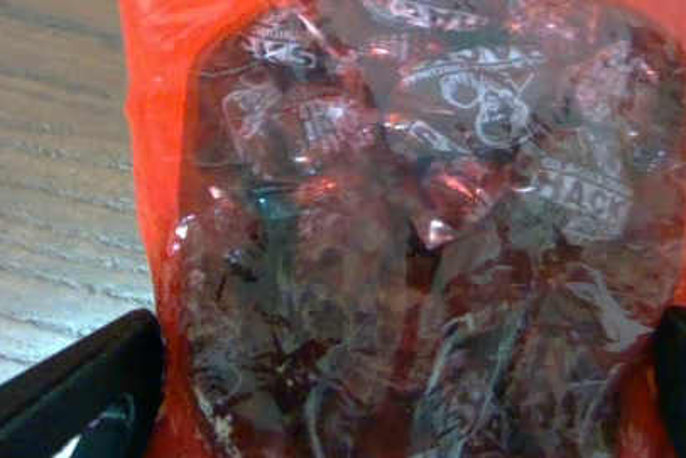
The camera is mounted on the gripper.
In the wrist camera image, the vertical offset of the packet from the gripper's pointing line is 2in up.
